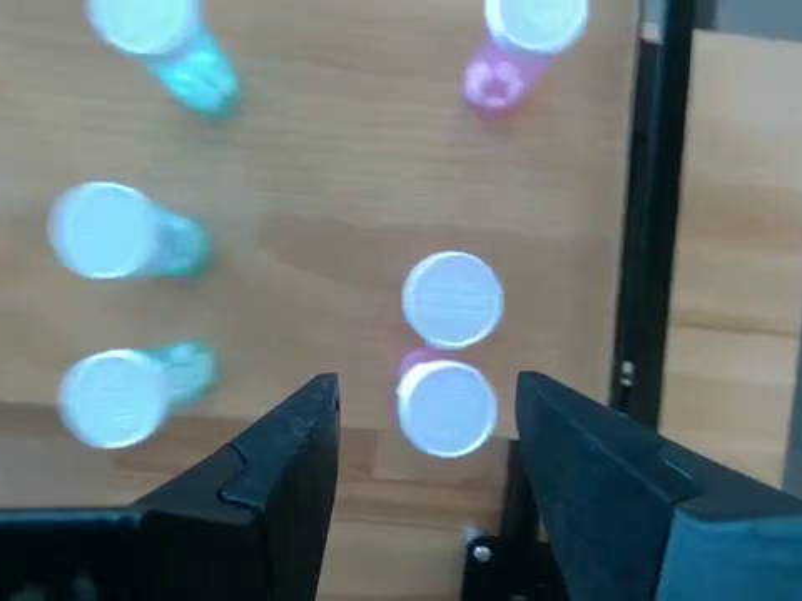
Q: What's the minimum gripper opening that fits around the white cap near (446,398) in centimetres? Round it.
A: Approximately 3cm
